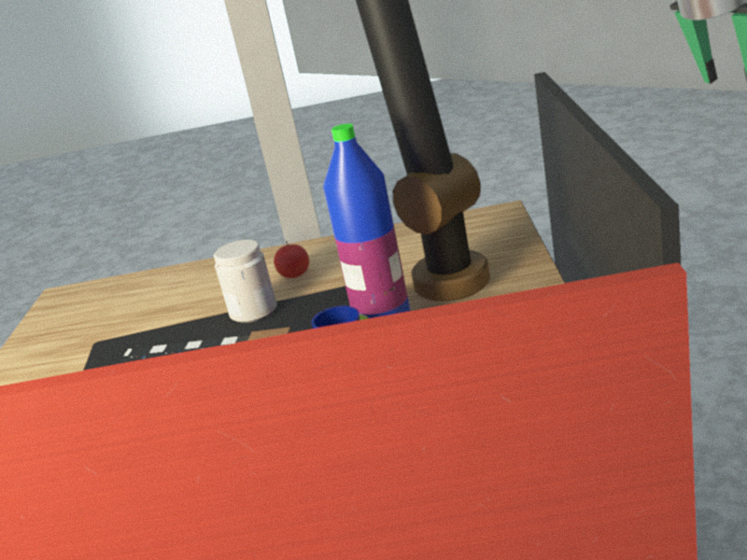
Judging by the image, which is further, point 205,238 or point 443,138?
point 205,238

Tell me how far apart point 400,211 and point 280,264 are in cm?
28.3

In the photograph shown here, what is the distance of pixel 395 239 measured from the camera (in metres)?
1.237

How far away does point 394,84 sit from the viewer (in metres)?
1.229

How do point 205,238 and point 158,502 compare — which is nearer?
point 158,502

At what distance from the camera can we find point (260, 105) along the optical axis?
2649 millimetres

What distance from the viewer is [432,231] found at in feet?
4.216

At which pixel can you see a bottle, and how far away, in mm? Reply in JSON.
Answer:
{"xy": [364, 229], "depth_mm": 1195}

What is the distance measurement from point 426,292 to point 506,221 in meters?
0.308

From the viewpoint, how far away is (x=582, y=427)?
80.2cm

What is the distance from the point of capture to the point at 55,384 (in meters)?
0.772

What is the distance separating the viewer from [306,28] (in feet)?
21.232

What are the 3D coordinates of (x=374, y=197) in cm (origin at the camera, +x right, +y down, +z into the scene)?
(0.2, -11.4, 118.4)

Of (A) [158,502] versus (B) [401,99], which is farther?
(B) [401,99]

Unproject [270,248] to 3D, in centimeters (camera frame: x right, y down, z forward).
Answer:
(-20.2, -6.1, 167.1)

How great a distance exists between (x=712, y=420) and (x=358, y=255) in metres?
1.210

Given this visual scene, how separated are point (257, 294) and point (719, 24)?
360.0 centimetres

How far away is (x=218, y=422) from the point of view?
0.789m
